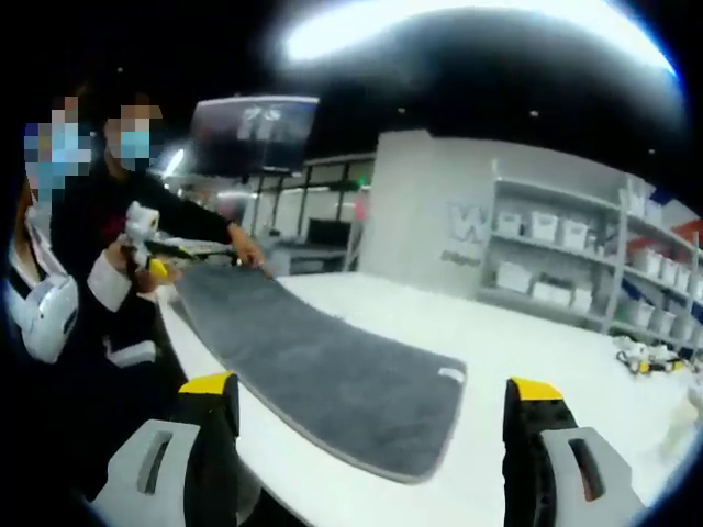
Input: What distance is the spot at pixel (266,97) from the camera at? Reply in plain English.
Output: In this image, the depth of the spot at pixel (266,97) is roughly 0.685 meters.
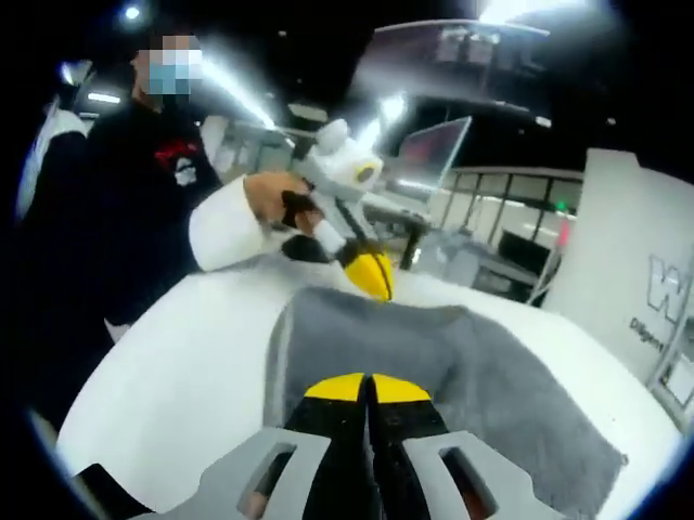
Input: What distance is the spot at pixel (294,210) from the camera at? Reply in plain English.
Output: In this image, the depth of the spot at pixel (294,210) is roughly 0.252 meters.
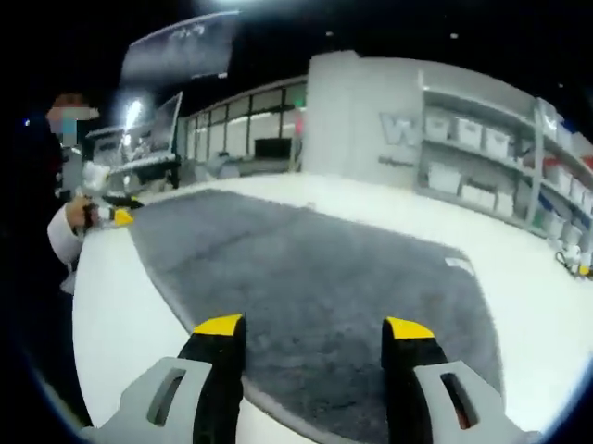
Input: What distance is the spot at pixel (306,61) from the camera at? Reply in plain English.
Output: In this image, the depth of the spot at pixel (306,61) is roughly 2.552 meters.
